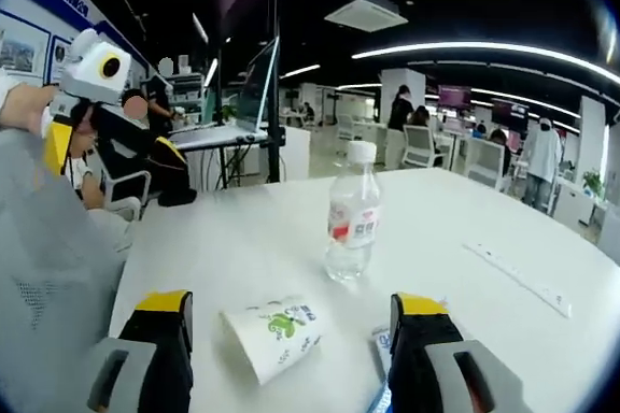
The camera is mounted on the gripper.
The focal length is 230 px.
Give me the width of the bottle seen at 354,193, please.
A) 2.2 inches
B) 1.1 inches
A) 2.2 inches
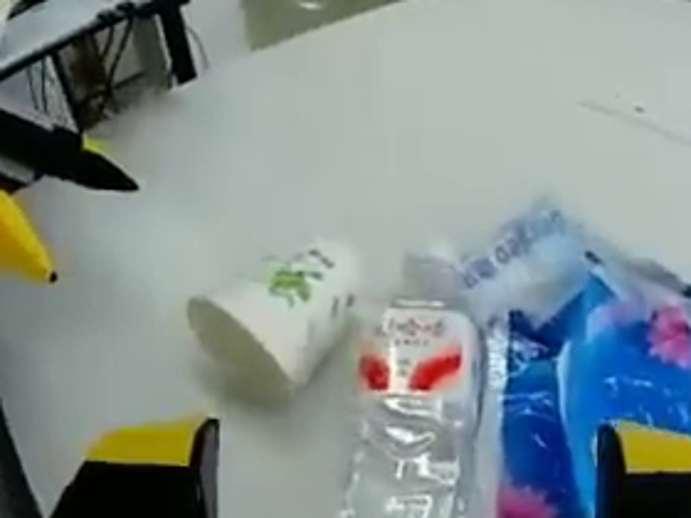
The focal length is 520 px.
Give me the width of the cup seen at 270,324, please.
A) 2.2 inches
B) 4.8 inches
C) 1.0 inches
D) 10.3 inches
A) 2.2 inches
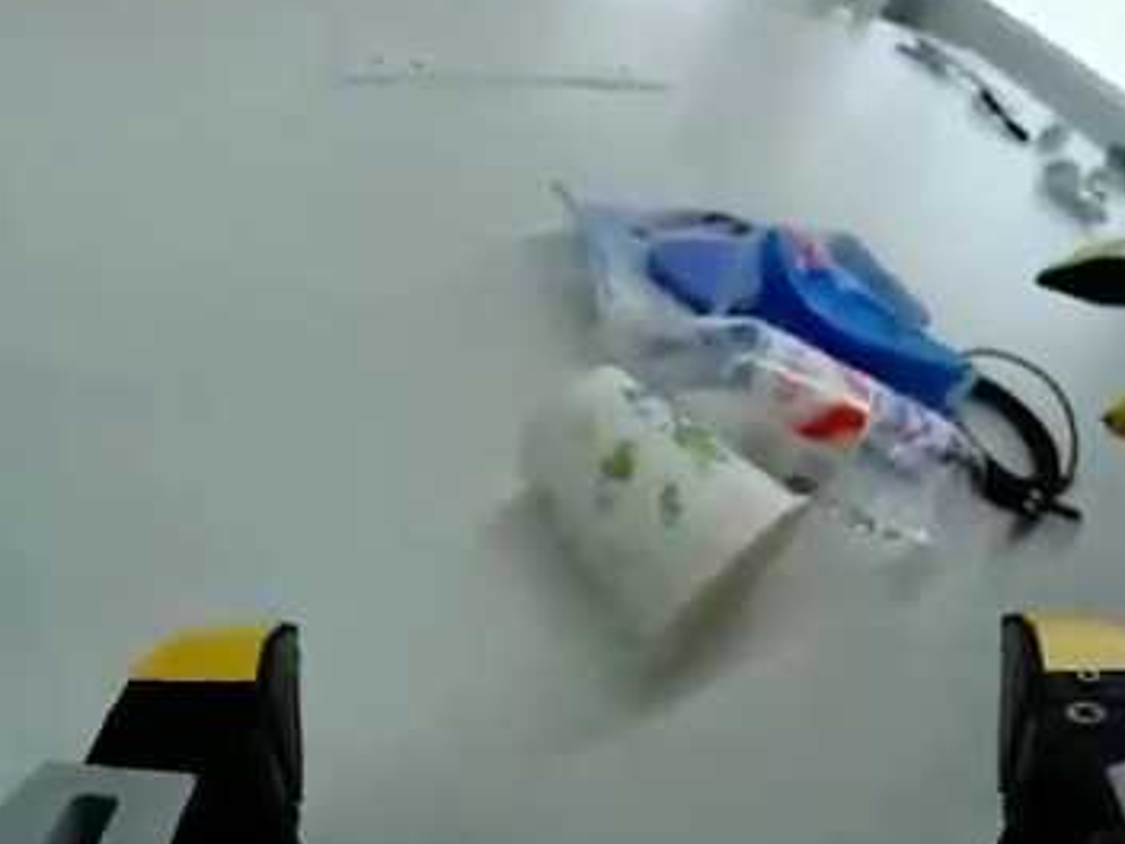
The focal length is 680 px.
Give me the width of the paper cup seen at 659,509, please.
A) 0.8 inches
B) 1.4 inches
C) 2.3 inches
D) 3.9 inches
C) 2.3 inches
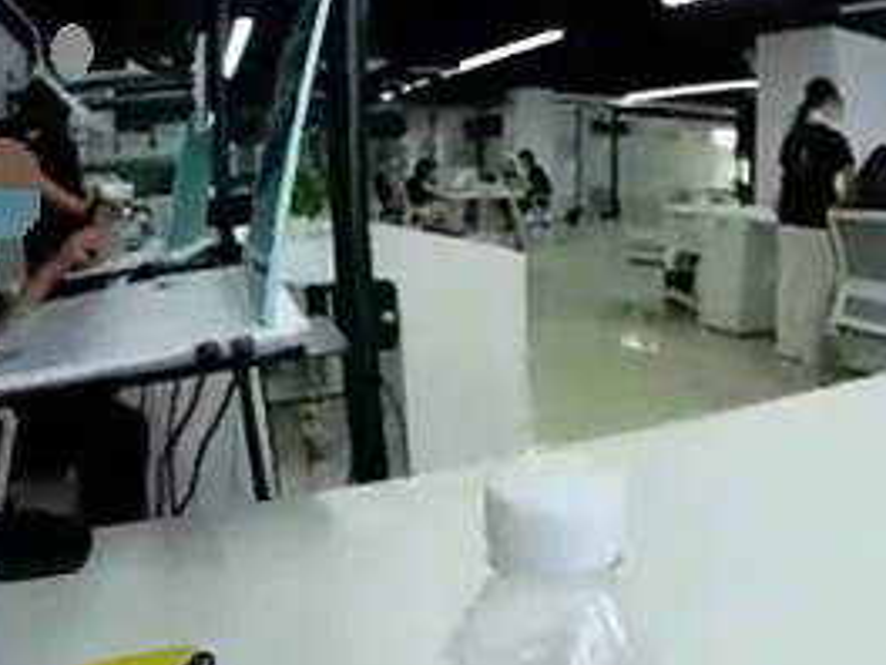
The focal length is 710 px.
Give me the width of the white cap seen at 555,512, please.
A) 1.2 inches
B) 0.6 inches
A) 1.2 inches
